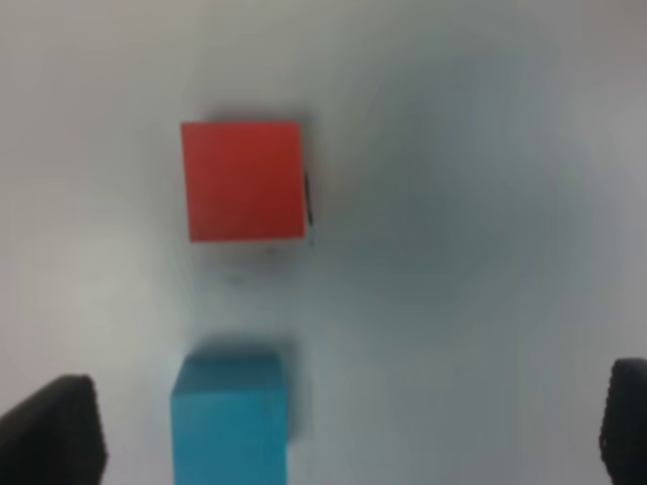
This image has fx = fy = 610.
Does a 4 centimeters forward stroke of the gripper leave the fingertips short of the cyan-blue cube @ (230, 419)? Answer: Yep.
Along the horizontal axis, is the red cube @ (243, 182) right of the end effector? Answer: Nope.
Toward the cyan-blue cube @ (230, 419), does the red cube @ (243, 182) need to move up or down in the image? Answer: Down.
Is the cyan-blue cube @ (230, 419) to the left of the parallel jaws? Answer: Yep.
